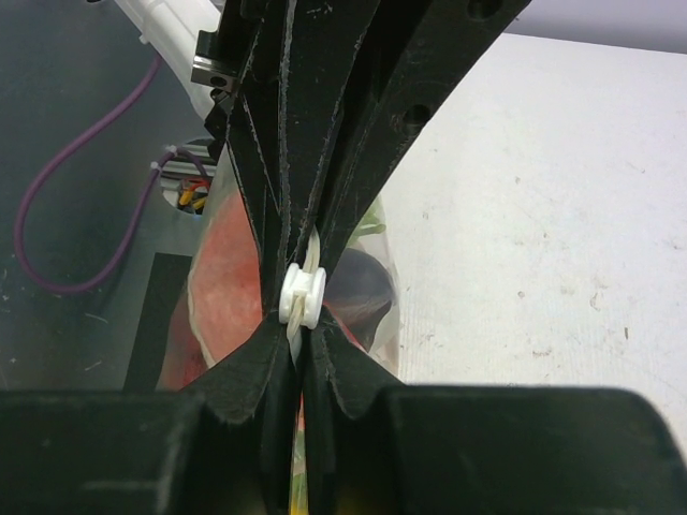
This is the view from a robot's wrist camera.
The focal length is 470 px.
From the look of it, point <286, 62> is 11.4 centimetres from the camera.
The segment joining point <261, 34> and point <282, 381> has a length of 9.7 centimetres.
The estimated depth of point <384, 378> from the camera is 8.8 centimetres.
Seen from the camera, point <420, 127> lies at a depth of 13.4 centimetres.
